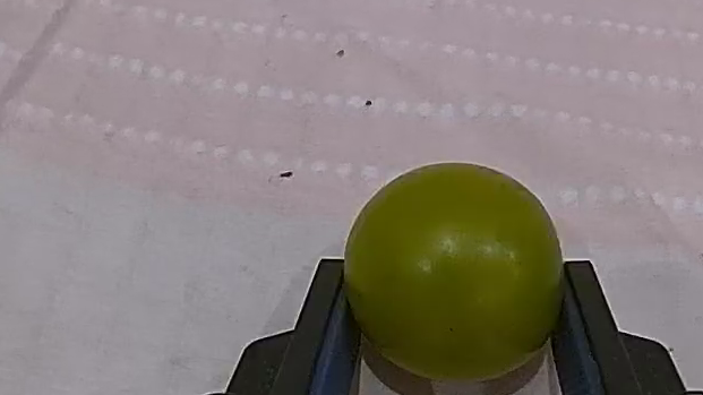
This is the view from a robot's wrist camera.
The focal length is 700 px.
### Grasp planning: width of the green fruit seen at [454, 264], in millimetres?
34 mm

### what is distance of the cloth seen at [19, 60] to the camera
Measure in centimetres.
15.4 cm

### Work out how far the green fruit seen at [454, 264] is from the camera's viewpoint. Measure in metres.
0.100 m

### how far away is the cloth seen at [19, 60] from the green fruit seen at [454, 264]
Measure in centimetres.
12.8 cm

